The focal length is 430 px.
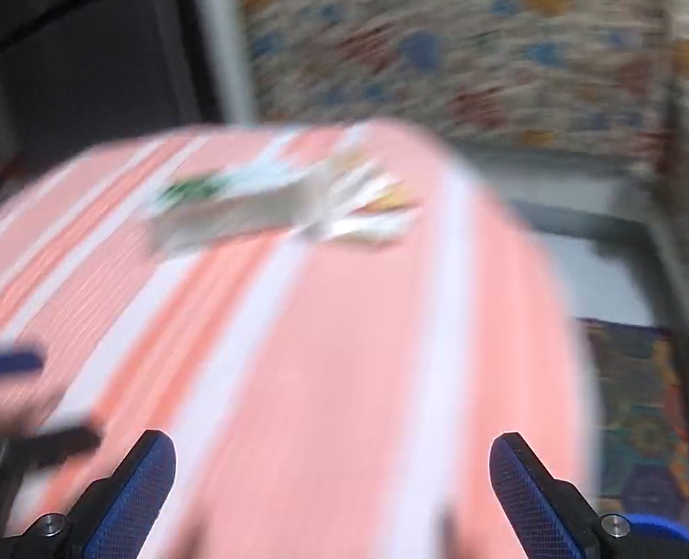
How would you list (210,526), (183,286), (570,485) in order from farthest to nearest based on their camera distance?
(183,286), (210,526), (570,485)

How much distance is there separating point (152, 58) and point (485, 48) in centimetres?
79.4

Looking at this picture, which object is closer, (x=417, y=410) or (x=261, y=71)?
(x=417, y=410)

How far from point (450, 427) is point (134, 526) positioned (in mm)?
132

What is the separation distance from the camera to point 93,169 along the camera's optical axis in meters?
0.463

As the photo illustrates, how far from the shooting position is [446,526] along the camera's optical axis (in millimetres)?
136

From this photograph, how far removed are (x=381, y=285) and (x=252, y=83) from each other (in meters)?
0.904

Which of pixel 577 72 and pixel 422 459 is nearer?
pixel 422 459

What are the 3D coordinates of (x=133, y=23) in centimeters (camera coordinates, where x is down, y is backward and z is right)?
(-67.2, -84.4, -52.4)

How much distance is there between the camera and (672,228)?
70.9cm

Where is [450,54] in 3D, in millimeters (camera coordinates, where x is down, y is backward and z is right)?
(-481, -794, 226)

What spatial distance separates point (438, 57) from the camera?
806mm

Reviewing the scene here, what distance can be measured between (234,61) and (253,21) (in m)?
0.108

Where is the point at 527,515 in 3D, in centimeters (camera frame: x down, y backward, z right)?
(5.4, -8.1, 4.3)

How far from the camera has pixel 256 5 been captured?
81.9 centimetres

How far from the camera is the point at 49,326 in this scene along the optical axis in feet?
0.796

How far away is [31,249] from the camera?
330 millimetres

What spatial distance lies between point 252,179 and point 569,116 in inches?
32.00

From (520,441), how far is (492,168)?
3.194 ft

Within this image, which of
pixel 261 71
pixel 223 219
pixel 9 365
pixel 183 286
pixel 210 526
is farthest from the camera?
pixel 261 71

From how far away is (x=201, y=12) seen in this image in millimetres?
797

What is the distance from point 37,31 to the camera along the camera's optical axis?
0.892 m
